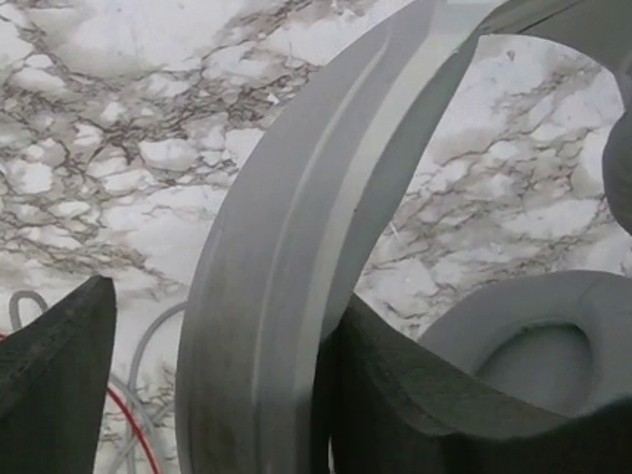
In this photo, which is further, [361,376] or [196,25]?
[196,25]

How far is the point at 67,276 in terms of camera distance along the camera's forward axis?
0.412 meters

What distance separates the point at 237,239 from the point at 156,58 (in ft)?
1.178

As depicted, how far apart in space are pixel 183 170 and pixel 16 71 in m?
0.134

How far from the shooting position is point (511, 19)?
0.121m

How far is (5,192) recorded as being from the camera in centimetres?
40.7

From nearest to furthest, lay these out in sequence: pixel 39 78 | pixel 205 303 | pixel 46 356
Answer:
pixel 46 356 < pixel 205 303 < pixel 39 78

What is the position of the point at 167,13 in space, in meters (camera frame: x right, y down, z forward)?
(-0.107, -0.159, 0.439)

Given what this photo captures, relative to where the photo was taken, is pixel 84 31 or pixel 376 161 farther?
pixel 84 31

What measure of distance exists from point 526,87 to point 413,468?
1.541ft

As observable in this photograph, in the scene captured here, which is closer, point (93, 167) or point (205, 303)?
point (205, 303)

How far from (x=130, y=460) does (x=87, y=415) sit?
323 mm

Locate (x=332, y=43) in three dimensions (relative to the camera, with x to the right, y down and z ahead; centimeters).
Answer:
(1.1, -14.2, 46.4)

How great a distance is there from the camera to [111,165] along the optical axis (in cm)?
42.3

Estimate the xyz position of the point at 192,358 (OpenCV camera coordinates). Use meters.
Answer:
(-0.024, 0.023, 0.119)

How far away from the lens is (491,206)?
0.481 metres

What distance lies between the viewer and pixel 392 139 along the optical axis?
0.108 metres

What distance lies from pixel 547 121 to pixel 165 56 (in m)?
0.288

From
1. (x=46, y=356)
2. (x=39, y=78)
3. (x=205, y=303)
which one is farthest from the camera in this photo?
(x=39, y=78)

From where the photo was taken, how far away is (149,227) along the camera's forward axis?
16.77 inches

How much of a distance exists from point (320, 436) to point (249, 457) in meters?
0.015

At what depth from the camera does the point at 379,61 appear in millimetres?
111

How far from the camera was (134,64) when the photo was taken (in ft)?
1.417
